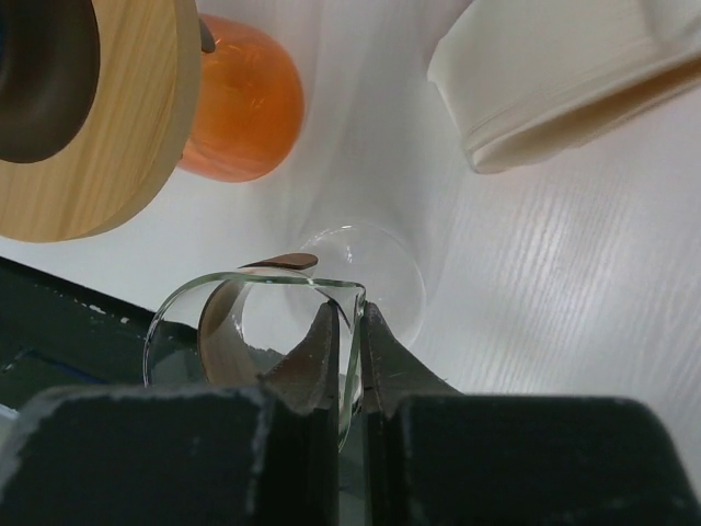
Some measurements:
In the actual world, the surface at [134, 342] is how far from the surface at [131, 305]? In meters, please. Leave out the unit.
0.028
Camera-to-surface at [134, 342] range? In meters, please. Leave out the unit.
0.314
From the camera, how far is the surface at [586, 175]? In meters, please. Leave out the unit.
0.221
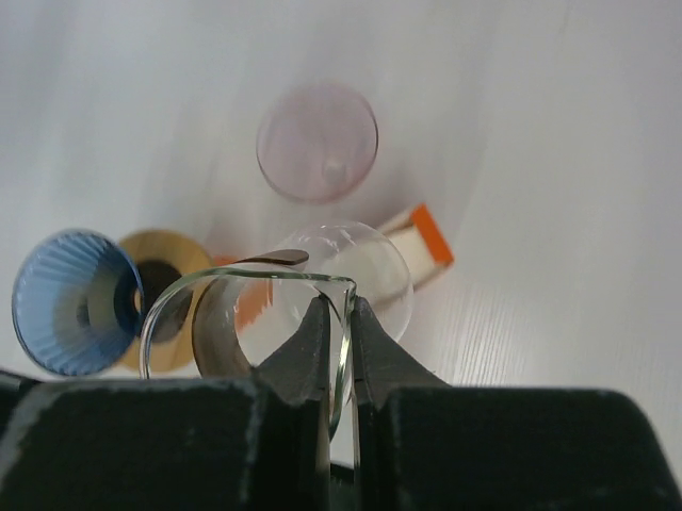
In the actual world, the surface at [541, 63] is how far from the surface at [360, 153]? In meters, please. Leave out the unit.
0.221
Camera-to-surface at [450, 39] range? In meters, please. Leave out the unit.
0.470
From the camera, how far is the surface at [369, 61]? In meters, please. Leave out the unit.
0.483
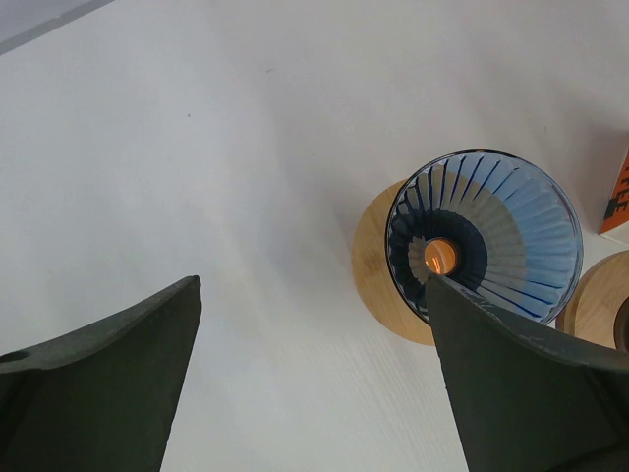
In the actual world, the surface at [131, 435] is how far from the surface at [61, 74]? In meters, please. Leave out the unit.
0.506
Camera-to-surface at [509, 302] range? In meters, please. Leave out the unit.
0.213
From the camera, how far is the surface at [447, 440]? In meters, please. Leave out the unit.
0.381
